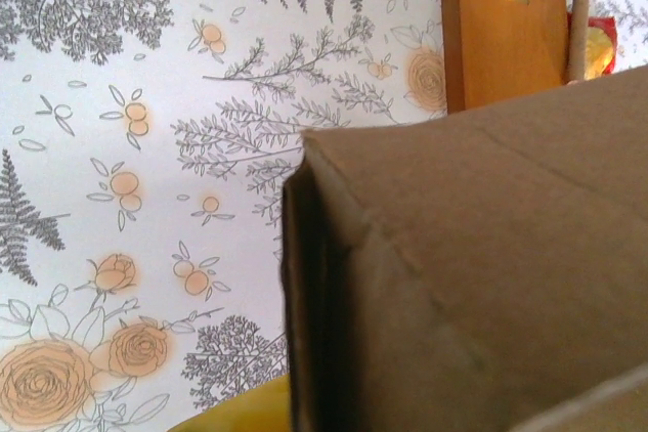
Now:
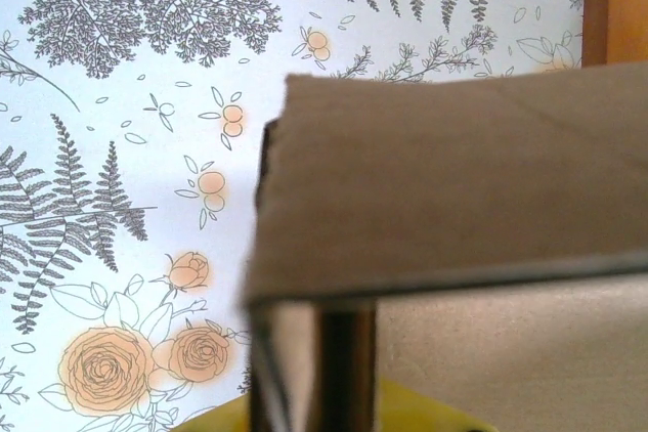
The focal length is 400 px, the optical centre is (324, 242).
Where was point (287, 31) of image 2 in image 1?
[179, 24]
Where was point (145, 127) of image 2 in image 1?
[42, 132]
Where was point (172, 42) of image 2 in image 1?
[56, 38]
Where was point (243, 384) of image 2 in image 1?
[185, 369]
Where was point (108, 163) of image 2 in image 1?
[4, 174]
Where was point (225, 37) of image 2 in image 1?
[115, 32]
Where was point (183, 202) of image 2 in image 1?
[98, 206]
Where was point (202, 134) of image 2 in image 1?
[106, 135]
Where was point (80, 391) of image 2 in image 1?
[16, 410]
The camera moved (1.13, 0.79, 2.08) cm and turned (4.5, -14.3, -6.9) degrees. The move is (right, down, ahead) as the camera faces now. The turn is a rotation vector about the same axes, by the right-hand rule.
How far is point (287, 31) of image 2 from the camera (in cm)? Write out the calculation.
Same point in image 1: (179, 24)
Lens distortion: small
Without the rotation = (179, 24) rotated by (-4.5, 14.3, 6.9) degrees = (310, 64)
Shift in y = 64 − 31 = 33 px
Pixels from centre = 64 − 242 = -178 px
Depth = (focal length × move down − pixels from centre × move ahead) ÷ shift = (400 × 0.79 − (-178) × 2.08) ÷ 33 = (316 − (-370.24)) ÷ 33 = 686.24 ÷ 33 = 20.8 cm
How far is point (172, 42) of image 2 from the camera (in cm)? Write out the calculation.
Same point in image 1: (56, 38)
Lens distortion: small
Without the rotation = (56, 38) rotated by (-4.5, 14.3, 6.9) degrees = (208, 75)
Shift in x = 208 − 172 = 36 px
Pixels from centre = 208 − 324 = -116 px
Depth = (focal length × move right − pixels from centre × move ahead) ÷ shift = (400 × 1.13 − (-116) × 2.08) ÷ 36 = (452 − (-241.28)) ÷ 36 = 693.28 ÷ 36 = 19.3 cm
